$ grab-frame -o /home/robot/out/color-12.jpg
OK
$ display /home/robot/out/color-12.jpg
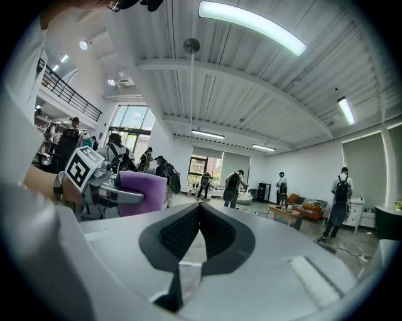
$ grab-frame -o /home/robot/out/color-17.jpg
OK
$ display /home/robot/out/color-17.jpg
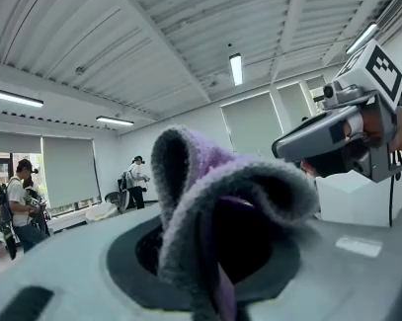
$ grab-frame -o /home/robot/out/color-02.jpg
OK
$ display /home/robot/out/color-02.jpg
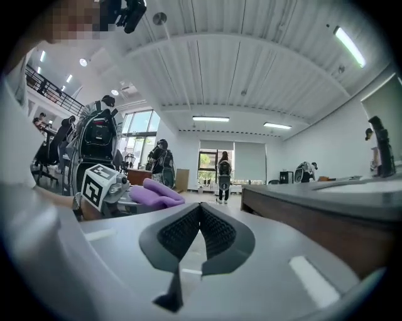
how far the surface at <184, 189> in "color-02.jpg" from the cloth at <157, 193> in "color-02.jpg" Best guess: 14.3 ft.
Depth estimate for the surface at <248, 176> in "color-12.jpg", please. Around 17.4 ft.
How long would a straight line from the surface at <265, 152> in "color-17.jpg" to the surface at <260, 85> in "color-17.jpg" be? Around 6.5 ft, point to point.
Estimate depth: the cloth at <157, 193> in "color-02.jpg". The camera is 0.6 ft from the cloth at <157, 193> in "color-02.jpg".
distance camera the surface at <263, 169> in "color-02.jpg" The surface at <263, 169> in "color-02.jpg" sits about 14.4 ft away.
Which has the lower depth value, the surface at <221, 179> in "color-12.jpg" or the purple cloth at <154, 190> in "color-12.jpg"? I'd say the purple cloth at <154, 190> in "color-12.jpg".
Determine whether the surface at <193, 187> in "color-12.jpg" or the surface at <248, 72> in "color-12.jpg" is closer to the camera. The surface at <248, 72> in "color-12.jpg" is closest.
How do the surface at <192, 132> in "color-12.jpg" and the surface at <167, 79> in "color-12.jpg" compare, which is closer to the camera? Closer: the surface at <167, 79> in "color-12.jpg"
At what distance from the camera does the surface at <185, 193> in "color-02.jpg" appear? 11.8 ft, roughly.
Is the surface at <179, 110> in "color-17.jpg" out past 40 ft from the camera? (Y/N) N
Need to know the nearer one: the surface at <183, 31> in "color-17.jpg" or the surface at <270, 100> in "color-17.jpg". Should be the surface at <183, 31> in "color-17.jpg".
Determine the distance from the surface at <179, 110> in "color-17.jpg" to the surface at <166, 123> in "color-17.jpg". My estimate is 2.3 ft.
